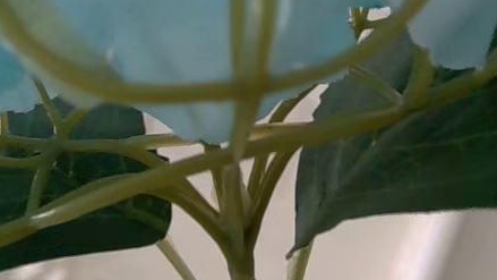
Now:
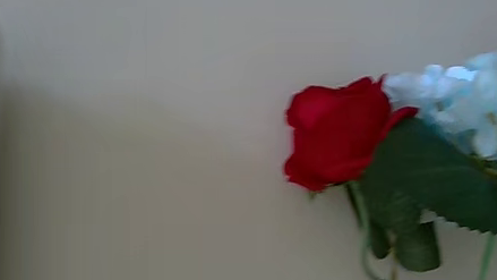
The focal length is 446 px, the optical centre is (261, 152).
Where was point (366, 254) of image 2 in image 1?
out of view
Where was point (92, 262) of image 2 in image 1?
out of view
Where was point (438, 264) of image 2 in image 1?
out of view
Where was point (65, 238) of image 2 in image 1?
[471, 266]
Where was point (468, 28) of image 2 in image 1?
out of view
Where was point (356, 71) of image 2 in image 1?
out of view
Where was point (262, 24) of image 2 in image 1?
out of view
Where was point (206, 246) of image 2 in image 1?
out of view
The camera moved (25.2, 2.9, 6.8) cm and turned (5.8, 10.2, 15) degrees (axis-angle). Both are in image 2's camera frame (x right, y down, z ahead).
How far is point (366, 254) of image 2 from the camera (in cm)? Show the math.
Match in image 1: out of view, so can't triangulate
Estimated depth ≈ 32.9 cm
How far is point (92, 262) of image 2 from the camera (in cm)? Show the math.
Match in image 1: out of view, so can't triangulate
Estimated depth ≈ 29.5 cm
